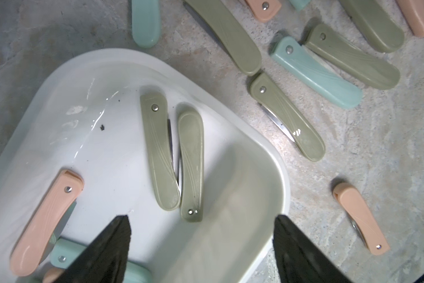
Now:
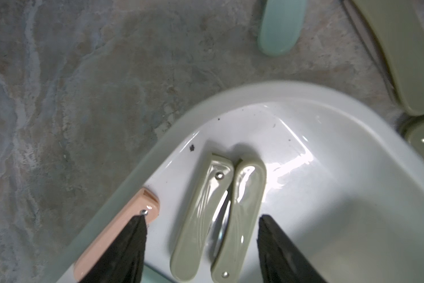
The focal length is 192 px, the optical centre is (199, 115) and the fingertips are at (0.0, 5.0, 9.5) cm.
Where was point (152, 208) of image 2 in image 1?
[76, 185]
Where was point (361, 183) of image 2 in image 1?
[231, 132]
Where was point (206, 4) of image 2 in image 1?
[92, 17]
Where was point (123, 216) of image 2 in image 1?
[50, 196]
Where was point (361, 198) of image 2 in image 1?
[235, 142]
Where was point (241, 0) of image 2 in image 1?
[117, 12]
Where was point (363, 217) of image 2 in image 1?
[240, 155]
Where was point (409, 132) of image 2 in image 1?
[251, 87]
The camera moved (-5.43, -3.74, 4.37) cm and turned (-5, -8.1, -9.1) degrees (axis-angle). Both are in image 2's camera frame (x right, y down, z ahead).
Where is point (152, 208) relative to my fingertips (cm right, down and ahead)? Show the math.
Match in image 1: (76, 185)
Lens distortion: small
Corrected for the turn = (76, 185) rotated by (5, 8.1, 9.1) degrees = (106, 146)
Parallax in y = 146 - 208 = -62 px
Pixels from centre = 146 - 115 = 31 px
Depth = (focal length · move down - pixels from centre · move ahead) / parallax = (192 · (-3.74) - 31 · 4.37) / (-62) = (-718.08 - 135.47) / (-62) = -853.55 / (-62) = 13.8 cm
Right of the camera ≈ -3.3 cm
Down from the camera ≈ 6.3 cm
Offset = (right, down, depth) - fingertips = (-3.3, 6.3, 13.8) - (0.0, 5.0, 9.5) = (-3.3, 1.3, 4.3) cm
Is that point where the fingertips would close? no
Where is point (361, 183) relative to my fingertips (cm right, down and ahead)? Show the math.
Match in image 1: (231, 132)
Lens distortion: small
Corrected for the turn = (231, 132) rotated by (5, 8.1, 9.1) degrees = (258, 123)
Parallax in x = 258 - 361 = -103 px
Pixels from centre = 258 - 199 = 59 px
Depth = (focal length · move right - pixels from centre · move ahead) / parallax = (192 · (-5.43) - 59 · 4.37) / (-103) = (-1042.56 - 257.83) / (-103) = -1300.39 / (-103) = 12.6 cm
Right of the camera ≈ 10.7 cm
Down from the camera ≈ 4.2 cm
Offset = (right, down, depth) - fingertips = (10.7, 4.2, 12.6) - (0.0, 5.0, 9.5) = (10.7, -0.8, 3.1) cm
Is that point where the fingertips would close? no
